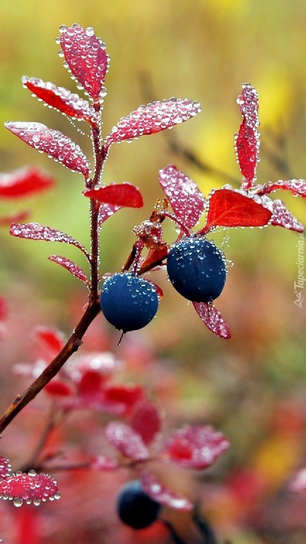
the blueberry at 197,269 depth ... 12 centimetres
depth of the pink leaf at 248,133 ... 12 centimetres
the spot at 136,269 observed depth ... 13 centimetres
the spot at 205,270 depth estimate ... 12 centimetres
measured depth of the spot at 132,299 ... 12 centimetres
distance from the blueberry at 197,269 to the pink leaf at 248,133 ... 2 centimetres
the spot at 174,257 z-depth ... 12 centimetres
